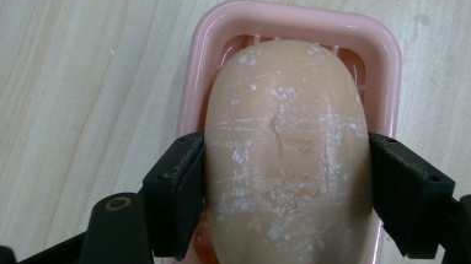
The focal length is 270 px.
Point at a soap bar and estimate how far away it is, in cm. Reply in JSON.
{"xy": [288, 173], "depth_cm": 7.5}
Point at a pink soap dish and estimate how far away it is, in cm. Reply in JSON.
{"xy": [244, 22], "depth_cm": 11.4}
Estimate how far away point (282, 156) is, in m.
0.076
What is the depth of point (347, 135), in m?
0.079
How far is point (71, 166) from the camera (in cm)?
13.8
